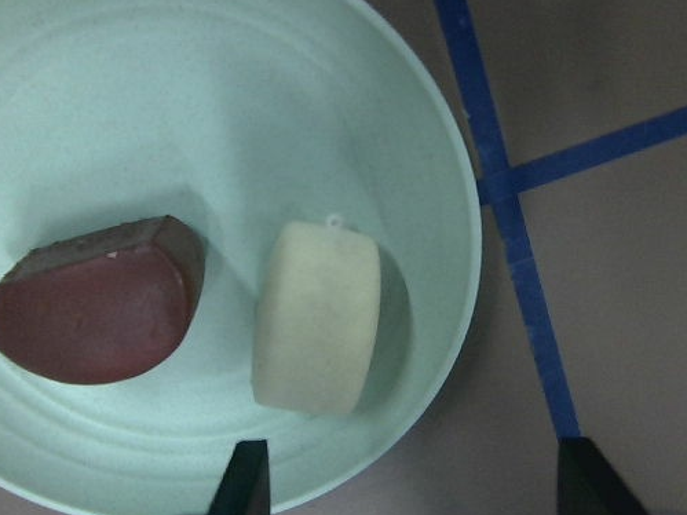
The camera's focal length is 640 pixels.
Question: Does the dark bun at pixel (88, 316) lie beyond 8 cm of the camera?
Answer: Yes.

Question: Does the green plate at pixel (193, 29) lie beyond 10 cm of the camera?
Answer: Yes.

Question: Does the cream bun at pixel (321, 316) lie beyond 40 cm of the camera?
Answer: No.

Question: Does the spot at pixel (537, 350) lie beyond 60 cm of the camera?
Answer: No.

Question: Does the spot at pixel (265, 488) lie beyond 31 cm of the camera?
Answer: No.

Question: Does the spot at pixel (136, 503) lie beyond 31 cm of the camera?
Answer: No.

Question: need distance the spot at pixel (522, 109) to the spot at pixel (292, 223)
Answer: Approximately 8.8 cm.

